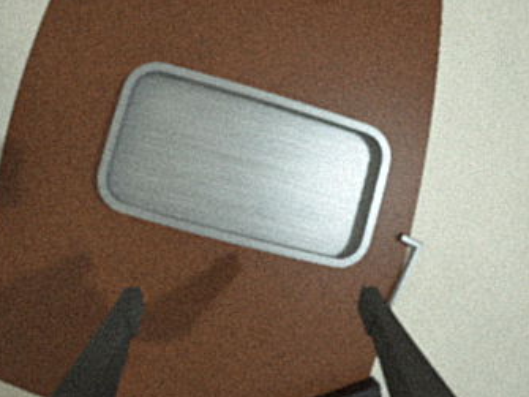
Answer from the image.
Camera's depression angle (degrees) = 81°
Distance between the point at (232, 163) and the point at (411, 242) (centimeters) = 12.0 cm
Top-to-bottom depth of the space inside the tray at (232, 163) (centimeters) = 1.0 cm
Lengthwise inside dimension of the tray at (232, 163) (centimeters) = 14.4 cm
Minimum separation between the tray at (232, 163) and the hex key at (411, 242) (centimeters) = 2.6 cm
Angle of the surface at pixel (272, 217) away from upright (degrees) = 90°
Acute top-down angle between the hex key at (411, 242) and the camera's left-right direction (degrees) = 64°
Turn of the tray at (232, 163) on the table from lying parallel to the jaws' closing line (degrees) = 15°
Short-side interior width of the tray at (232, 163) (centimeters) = 7.2 cm
